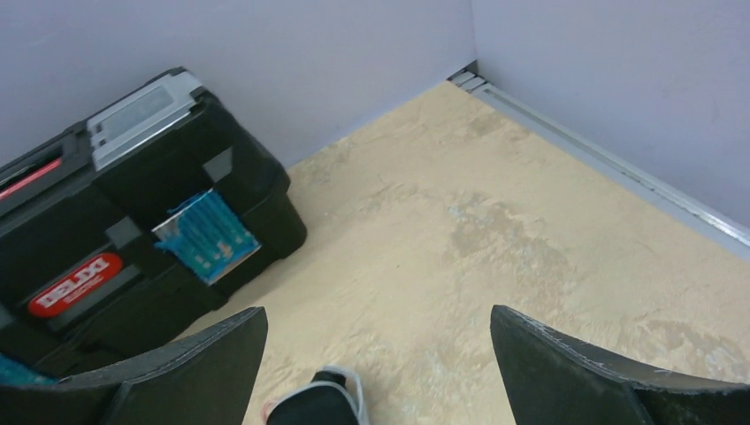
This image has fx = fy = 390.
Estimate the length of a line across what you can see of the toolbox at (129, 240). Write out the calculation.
Actual span ≈ 25.3 cm
Edges: (64, 131), (182, 329)
Apparent span = sqrt((182 - 64)^2 + (329 - 131)^2) = 230 px
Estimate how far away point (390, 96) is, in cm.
62.8
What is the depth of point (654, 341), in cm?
30.3
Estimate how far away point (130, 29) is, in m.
0.437
